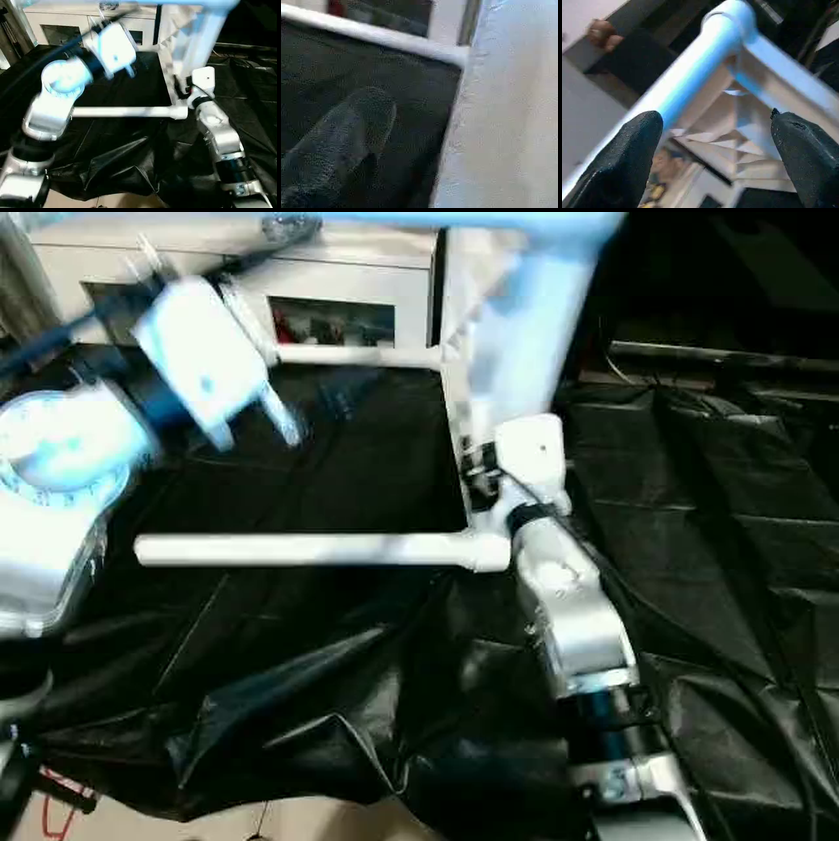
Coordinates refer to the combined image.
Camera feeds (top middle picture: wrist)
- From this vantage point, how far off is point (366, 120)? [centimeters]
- 8.8 cm, roughly.
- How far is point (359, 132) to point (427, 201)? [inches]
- It comes to 7.6 in.
